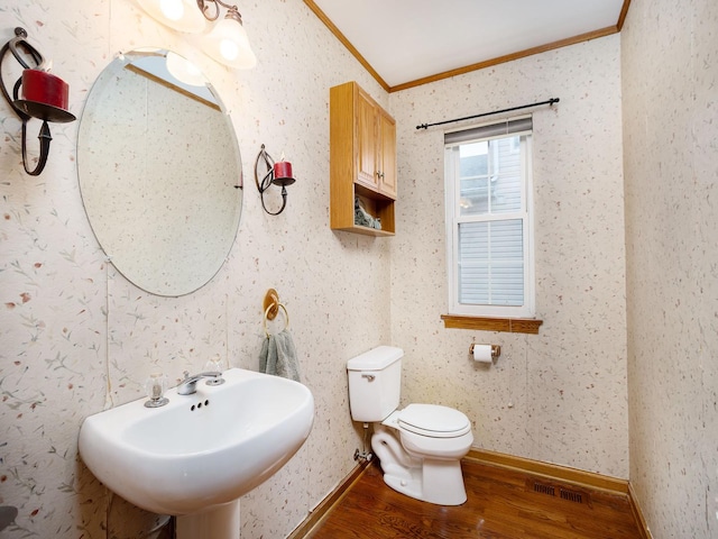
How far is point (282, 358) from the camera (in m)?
1.395
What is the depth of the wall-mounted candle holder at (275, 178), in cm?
142.8
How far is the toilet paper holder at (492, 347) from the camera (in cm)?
222.1
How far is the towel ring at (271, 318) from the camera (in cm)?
148.5
